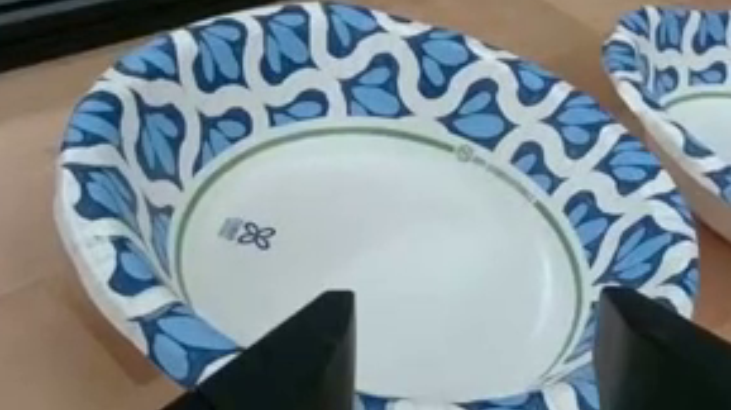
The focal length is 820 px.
I'd like to know the distance between the spot at [132, 393] and the spot at [722, 218]. In millimeters, please.
That's roughly 217 mm.

Not the pixel distance, the real one: how far is the spot at [122, 13] from the spot at [357, 246]? In millimeters, please.
Somewhere around 152 mm.

Depth estimate for the spot at [122, 13], please. In millimeters, please.
Depth: 342 mm.

Out of the spot at [360, 1] and the spot at [357, 246], which one is the farther away?
The spot at [360, 1] sits farther back.

Quick one: how much further out is the spot at [347, 173] than the spot at [132, 393]? In millimeters, please.
The spot at [347, 173] is farther by 75 mm.

What's the z-distance of the spot at [722, 218] from the camera? In millimeters, please.
It's roughly 302 mm from the lens.

